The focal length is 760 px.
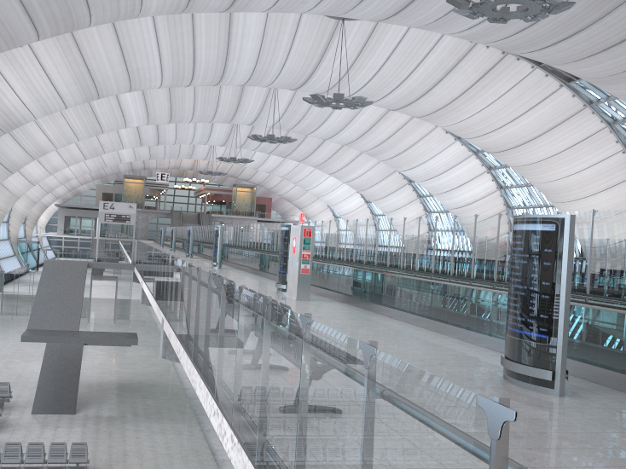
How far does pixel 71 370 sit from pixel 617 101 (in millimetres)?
35775

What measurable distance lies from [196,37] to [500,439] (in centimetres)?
4382

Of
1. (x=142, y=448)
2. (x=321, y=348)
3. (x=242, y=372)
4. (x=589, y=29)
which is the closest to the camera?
(x=321, y=348)

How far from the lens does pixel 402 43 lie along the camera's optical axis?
45493mm

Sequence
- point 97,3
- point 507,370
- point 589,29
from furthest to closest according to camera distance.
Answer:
point 589,29
point 97,3
point 507,370

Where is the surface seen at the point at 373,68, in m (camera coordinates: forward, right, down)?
(47.81, 3.84, -10.45)

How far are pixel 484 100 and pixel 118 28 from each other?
23653mm

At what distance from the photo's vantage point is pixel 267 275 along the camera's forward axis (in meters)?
27.5

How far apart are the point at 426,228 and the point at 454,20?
19.5m

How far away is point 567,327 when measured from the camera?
7847 mm

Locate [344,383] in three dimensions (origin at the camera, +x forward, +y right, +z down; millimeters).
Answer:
(3081, 130, 606)

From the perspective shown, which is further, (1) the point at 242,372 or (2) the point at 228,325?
(2) the point at 228,325

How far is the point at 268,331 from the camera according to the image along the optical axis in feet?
15.1

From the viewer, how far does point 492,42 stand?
37188mm

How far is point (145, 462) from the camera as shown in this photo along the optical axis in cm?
2087

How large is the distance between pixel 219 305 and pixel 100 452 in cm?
1676

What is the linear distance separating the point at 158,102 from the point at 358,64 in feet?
70.9

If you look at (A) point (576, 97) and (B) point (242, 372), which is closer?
(B) point (242, 372)

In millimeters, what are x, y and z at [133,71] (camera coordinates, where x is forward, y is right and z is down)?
(45328, -10811, -9829)

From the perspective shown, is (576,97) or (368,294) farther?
(576,97)

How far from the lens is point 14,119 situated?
45.2 metres

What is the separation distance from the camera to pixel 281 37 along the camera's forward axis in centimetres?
4458

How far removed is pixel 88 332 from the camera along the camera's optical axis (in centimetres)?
2527
